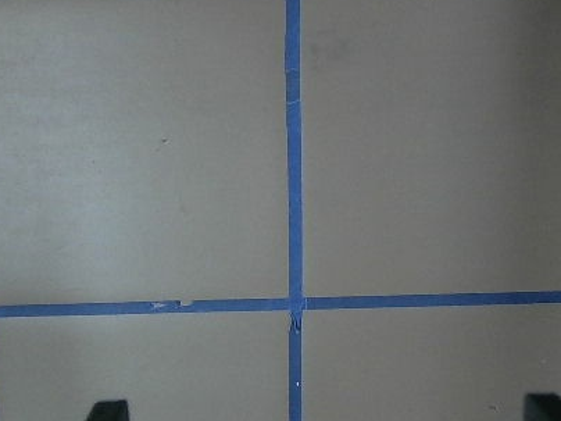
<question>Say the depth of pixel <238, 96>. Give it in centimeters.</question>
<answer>Roughly 45.1 centimeters.</answer>
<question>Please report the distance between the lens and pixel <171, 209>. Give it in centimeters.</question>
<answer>Roughly 47.5 centimeters.</answer>
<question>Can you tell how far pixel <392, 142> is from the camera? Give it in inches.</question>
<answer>Roughly 18.2 inches.</answer>
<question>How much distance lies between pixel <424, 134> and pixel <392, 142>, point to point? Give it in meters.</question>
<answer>Roughly 0.023 meters.</answer>
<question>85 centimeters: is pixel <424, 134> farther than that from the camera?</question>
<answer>No.</answer>
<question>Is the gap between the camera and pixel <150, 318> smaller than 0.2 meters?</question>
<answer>No.</answer>
